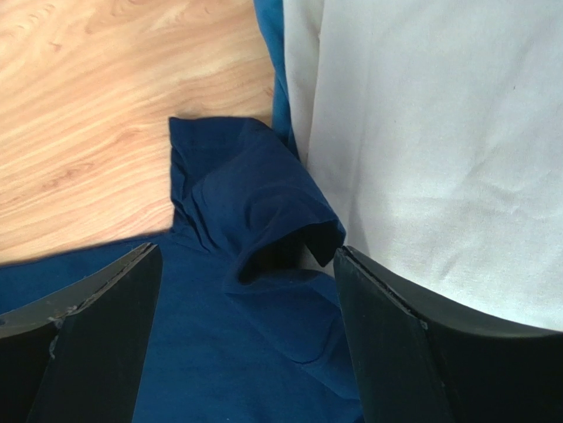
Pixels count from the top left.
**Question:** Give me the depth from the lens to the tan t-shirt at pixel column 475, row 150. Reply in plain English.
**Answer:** Somewhere near 19.5cm.

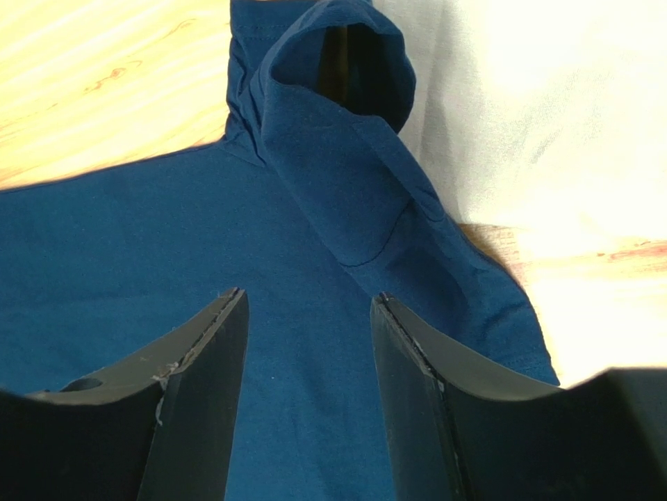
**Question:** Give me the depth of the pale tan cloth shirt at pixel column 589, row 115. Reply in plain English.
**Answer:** Somewhere near 18.3cm.

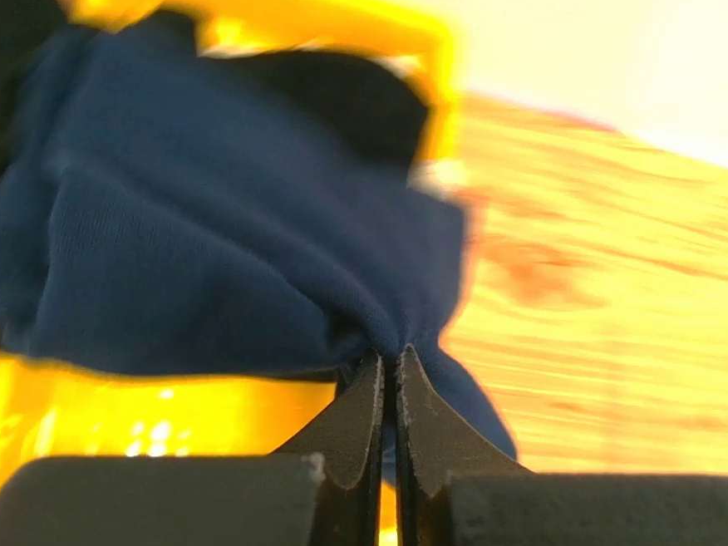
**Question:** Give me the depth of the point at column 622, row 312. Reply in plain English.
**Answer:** Somewhere near 47.9cm.

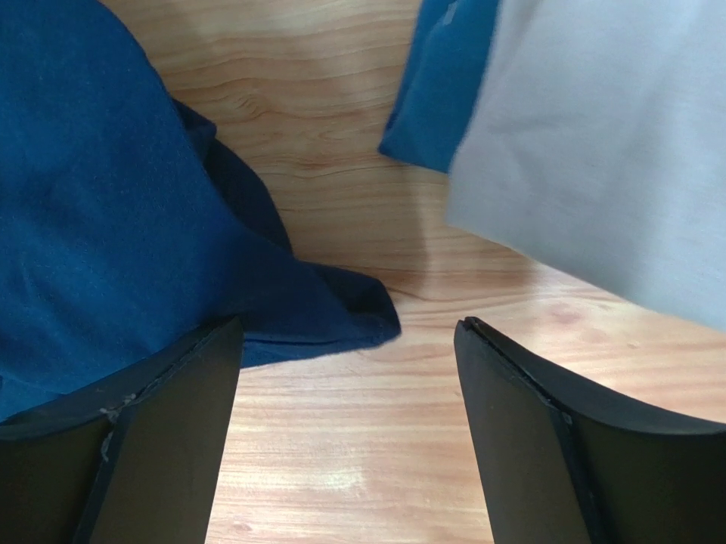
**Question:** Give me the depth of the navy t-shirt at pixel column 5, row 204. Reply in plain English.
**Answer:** Somewhere near 16.6cm.

